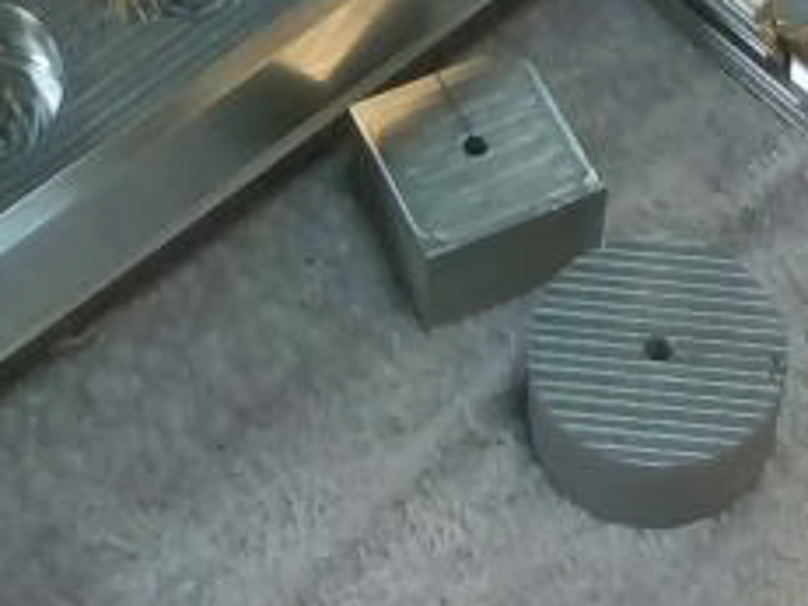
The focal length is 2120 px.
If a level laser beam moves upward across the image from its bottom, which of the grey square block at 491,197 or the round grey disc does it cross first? The round grey disc.
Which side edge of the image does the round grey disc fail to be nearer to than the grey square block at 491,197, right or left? Left.
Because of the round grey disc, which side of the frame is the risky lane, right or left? Right.
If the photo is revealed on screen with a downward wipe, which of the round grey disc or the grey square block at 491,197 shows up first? The grey square block.
